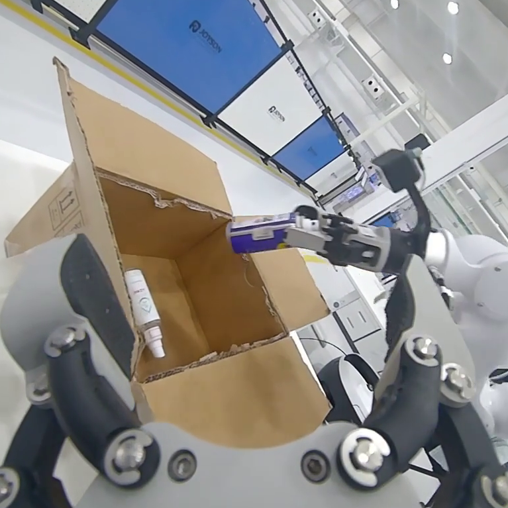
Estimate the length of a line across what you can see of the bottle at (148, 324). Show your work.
Real size ~ 13.6 cm
Endpoints: (134, 269), (157, 358)
Size in pixels = sqrt((157 - 134)**2 + (358 - 269)**2) = 92 px
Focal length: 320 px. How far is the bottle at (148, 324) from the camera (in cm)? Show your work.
Depth = focal length * real size / size in pixels = 320 * 13.6 / 92 = 47.3 cm
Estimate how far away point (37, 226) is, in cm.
34.0
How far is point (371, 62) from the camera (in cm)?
605.9
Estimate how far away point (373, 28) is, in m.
6.02
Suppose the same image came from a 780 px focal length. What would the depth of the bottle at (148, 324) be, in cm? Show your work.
Depth = focal length * real size / size in pixels = 780 * 13.6 / 92 = 115.3 cm
